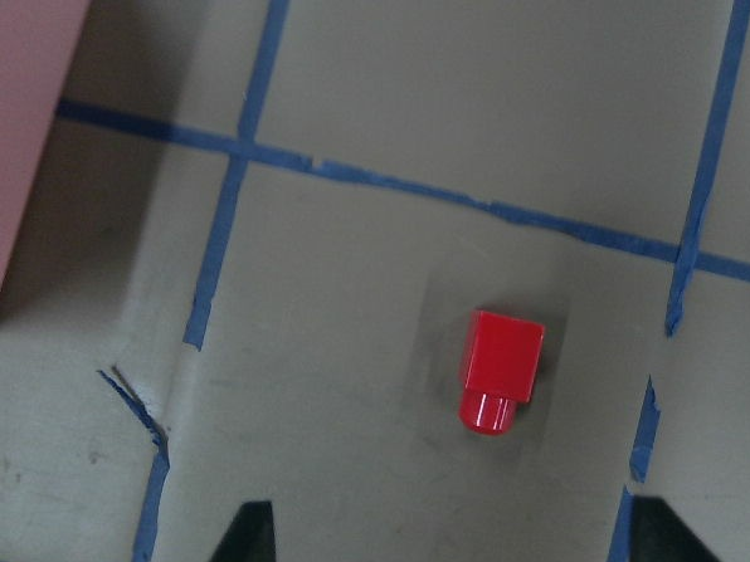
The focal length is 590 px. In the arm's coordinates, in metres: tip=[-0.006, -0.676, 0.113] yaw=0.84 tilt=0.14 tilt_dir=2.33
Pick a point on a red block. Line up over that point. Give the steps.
Red block: at (505, 345)
Going straight down, the gripper lands at: (429, 432)
Gap right in the image ≈ 0.033 m
Gap up in the image ≈ 0.041 m
Image right, in the arm's axes = (cos(yaw), sin(yaw)) = (cos(0.84), sin(0.84)) = (0.667, 0.745)
Image up, in the arm's axes = (-sin(yaw), cos(yaw)) = (-0.745, 0.667)
Move = gap right · image right + gap up · image up = 0.033 · (0.667, 0.745) + 0.041 · (-0.745, 0.667) = (-0.009, 0.052) m
New position = tip + move = (-0.006, -0.676) + (-0.009, 0.052) = (-0.015, -0.624) m
Length of the move = √((-0.009)² + 0.052²) = 0.053 m
Already lined up (within 0.02 m)? 0.053 ≥ 0.02, so no
